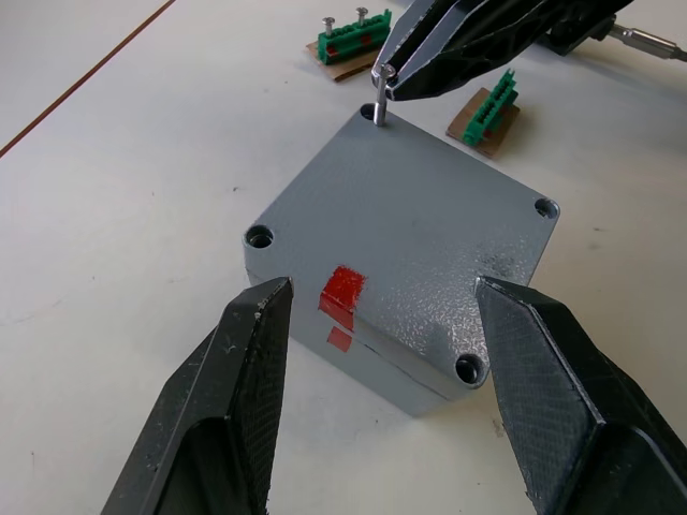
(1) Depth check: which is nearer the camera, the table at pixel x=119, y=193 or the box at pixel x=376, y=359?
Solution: Going with the box.
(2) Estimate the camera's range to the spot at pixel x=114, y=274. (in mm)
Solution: Its depth is about 169 millimeters.
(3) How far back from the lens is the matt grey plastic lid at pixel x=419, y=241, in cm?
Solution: Roughly 12.4 centimeters.
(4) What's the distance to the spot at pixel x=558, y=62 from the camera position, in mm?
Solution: The spot at pixel x=558, y=62 sits about 263 millimeters away.
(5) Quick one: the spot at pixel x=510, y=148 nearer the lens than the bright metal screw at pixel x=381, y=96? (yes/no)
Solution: no
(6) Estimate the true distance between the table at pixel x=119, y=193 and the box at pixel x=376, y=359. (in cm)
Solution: ~13.8 centimeters
